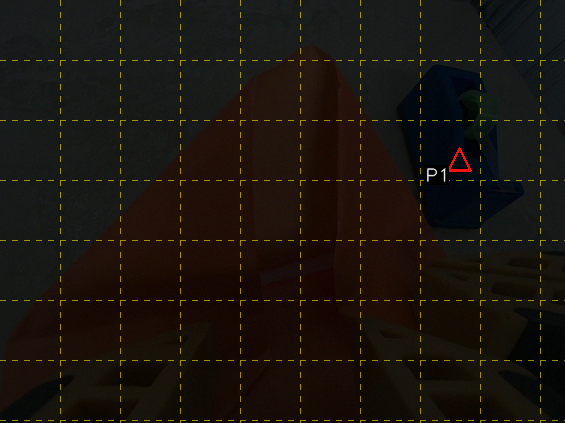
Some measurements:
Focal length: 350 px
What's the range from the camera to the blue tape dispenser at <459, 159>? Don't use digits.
Thirty-one centimetres.
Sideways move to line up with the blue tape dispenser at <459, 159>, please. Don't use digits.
Right by sixteen centimetres.
